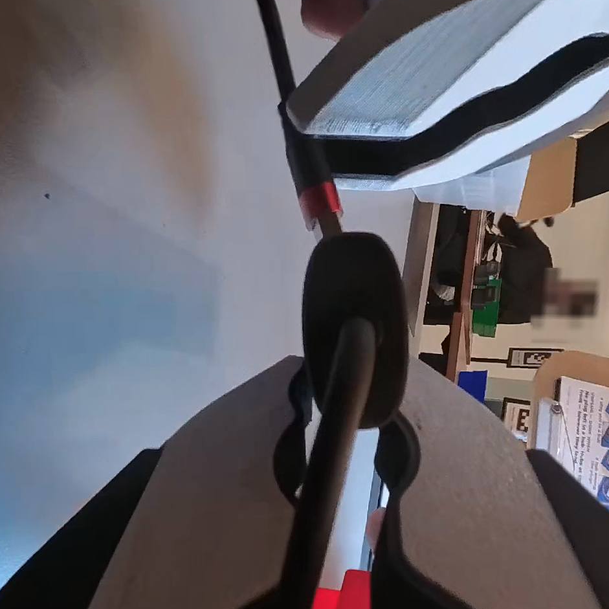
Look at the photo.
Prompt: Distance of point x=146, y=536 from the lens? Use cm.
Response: 7.5

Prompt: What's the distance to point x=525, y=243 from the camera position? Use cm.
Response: 265.1

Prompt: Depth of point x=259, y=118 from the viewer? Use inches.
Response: 8.2

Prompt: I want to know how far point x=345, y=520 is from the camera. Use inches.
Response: 14.5

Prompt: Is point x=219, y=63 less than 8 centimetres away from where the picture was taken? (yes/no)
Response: no

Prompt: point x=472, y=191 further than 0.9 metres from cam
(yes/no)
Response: no

